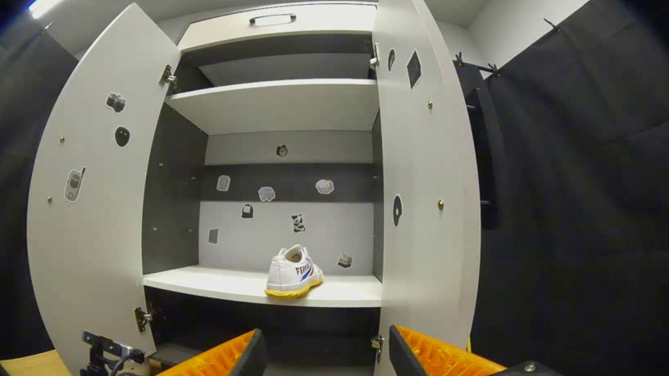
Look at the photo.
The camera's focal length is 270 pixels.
From the camera, the spot at <221, 125> is more distant than the spot at <386, 365> by 37.8 cm.
Of the spot at <453, 79> and the spot at <488, 182>, the one farther from the camera is the spot at <488, 182>.
The distance from the camera to the spot at <124, 289> is 33.0 cm.
From the lens, the spot at <421, 319> is about 20.1 cm away.
The picture puts the spot at <288, 285> at a depth of 37.9 cm.
